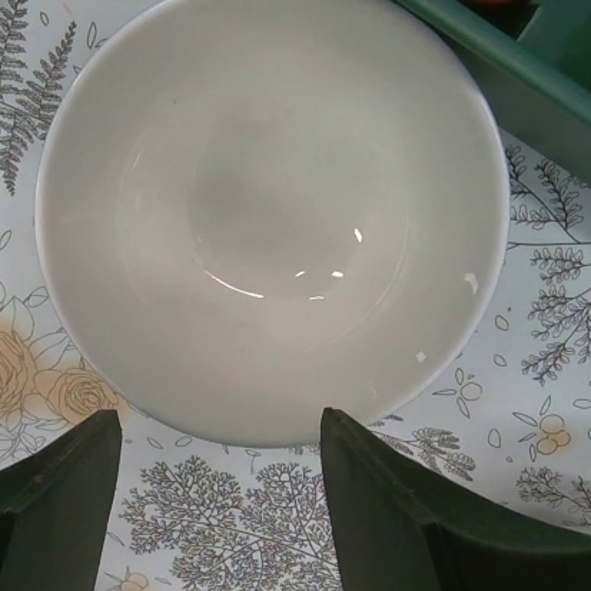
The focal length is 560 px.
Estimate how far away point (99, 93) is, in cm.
13.4
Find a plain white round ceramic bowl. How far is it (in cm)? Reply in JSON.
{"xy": [272, 193], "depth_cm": 18.9}
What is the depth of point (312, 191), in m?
0.19
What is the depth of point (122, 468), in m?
0.24
